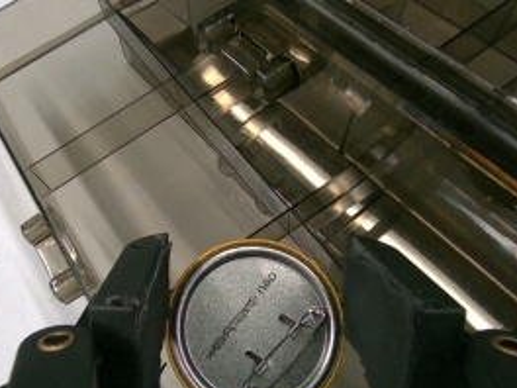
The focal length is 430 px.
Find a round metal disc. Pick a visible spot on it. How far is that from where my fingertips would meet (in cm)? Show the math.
Where the fingertips would meet: at (246, 260), depth ≈ 11.2 cm
Round metal disc: at (255, 318), depth ≈ 8.8 cm
Ahead = object depth - fingertip depth = 8.8 - 11.2 = -2.4 cm
Right of the fingertips ≈ 0.0 cm
Down from the fingertips ≈ 1.1 cm
Straight-line distance = √(ahead² + right² + down²) = √((-2.4)² + 0.0² + 1.1²) = 2.6 cm
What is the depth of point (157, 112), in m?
0.225
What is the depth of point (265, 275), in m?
0.091
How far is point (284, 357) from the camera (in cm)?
8.6
